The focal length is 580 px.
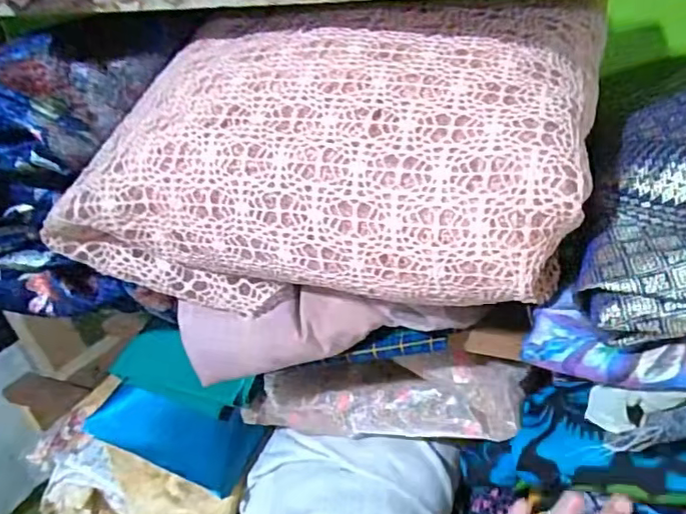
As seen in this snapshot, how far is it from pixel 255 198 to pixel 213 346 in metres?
0.129

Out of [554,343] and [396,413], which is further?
[396,413]

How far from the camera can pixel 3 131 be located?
42.8 centimetres

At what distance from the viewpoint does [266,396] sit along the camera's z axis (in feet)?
1.644

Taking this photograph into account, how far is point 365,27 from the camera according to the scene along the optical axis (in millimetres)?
345

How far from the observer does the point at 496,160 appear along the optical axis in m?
0.270

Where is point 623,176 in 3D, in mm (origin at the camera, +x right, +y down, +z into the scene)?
(157, -45, 310)

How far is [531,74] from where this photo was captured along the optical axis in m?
0.303

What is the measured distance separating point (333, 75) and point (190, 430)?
0.351 metres

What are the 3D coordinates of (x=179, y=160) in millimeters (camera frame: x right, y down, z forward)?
(-89, -53, 334)

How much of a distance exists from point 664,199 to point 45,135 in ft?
1.273

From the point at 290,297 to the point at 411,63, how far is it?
0.171 meters

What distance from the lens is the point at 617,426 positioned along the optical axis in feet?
0.989

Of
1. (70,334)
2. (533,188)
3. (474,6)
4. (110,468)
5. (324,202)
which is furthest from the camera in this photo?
(70,334)

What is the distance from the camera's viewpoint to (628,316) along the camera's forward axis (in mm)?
240

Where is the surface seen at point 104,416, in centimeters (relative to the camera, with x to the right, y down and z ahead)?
(-21.1, 14.3, 54.0)

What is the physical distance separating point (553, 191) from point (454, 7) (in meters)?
0.153

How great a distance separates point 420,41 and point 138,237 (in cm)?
20.3

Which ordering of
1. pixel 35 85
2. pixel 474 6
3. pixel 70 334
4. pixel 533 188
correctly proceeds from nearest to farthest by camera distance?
pixel 533 188 < pixel 474 6 < pixel 35 85 < pixel 70 334

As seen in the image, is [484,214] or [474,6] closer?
[484,214]

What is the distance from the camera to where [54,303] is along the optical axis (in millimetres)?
484

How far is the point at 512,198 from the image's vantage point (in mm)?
264
